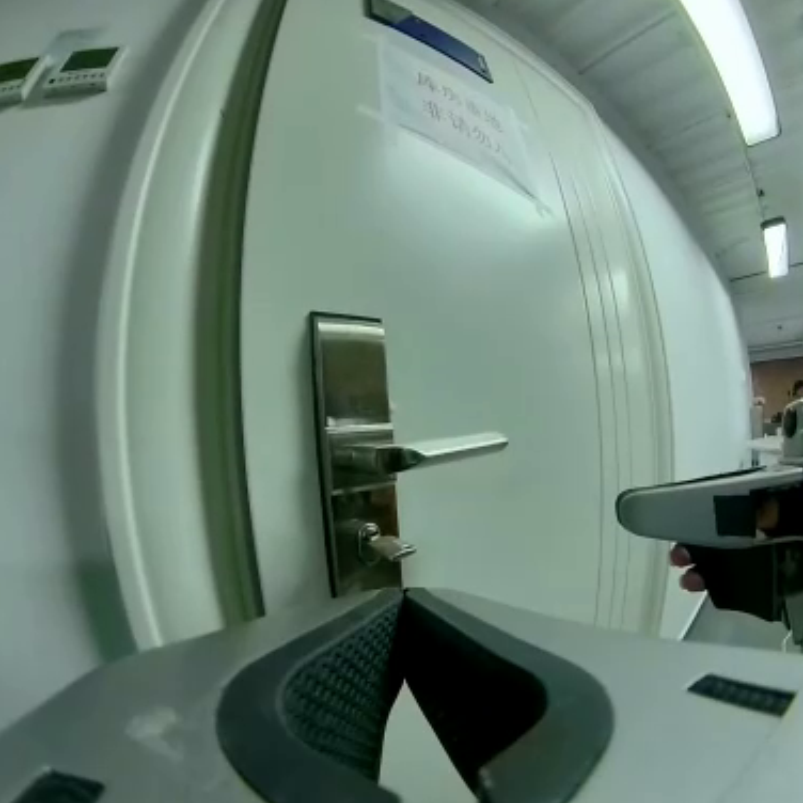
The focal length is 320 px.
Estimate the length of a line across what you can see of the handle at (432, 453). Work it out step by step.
True size: about 14.8 cm
Edges: (334, 462), (502, 448)
Size in pixels = sqrt((502 - 334)^2 + (462 - 448)^2) = 169 px
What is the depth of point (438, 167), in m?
0.350
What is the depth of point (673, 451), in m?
0.715
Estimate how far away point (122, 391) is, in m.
0.198
